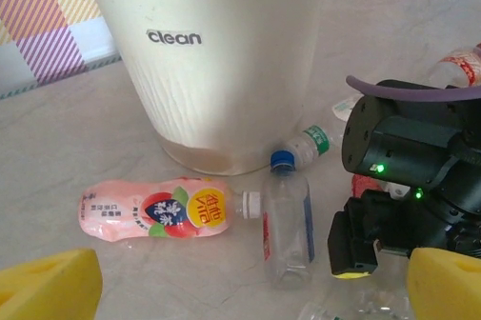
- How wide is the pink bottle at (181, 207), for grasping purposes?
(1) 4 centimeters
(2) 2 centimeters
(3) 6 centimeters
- (3)
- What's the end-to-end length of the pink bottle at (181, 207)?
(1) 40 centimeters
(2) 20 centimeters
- (2)
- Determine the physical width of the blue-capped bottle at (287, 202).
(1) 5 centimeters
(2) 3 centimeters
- (1)
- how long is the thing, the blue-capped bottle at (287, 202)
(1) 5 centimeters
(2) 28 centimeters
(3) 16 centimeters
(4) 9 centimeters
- (3)
